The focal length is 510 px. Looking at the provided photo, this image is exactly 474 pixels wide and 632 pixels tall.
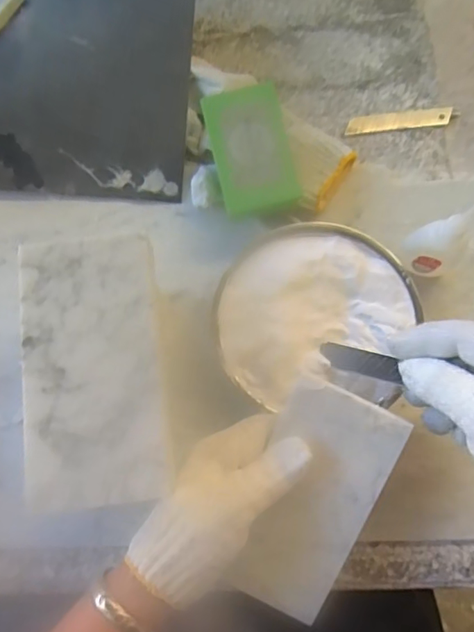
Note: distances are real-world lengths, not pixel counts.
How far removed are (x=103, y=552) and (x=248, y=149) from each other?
12.63 inches

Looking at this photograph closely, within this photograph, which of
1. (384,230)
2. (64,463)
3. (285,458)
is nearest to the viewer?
(64,463)

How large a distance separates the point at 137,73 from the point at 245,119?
11.0 cm

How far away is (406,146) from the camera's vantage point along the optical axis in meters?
0.454

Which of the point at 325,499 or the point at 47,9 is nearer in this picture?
the point at 325,499

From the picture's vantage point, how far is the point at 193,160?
1.467 ft

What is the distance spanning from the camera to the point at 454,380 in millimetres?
296

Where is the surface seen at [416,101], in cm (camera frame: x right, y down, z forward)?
(16.3, -19.5, 46.4)

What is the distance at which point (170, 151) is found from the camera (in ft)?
1.402

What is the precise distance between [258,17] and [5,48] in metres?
0.231

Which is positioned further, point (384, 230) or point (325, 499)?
point (384, 230)

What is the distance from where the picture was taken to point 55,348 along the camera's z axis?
29.1 centimetres

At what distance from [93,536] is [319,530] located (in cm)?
16.8

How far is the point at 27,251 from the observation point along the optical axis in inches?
11.97

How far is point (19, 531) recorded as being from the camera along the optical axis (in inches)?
15.03

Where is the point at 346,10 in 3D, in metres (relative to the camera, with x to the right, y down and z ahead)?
(0.104, -0.291, 0.486)

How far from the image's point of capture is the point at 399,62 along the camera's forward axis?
0.472 m

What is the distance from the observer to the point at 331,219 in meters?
0.423

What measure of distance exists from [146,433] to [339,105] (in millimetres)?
345

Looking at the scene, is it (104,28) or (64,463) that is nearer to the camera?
(64,463)

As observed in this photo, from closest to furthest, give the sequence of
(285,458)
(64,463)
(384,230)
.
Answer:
(64,463)
(285,458)
(384,230)

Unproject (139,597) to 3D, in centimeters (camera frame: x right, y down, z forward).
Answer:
(-5.6, 16.1, 29.2)

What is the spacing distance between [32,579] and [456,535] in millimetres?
319
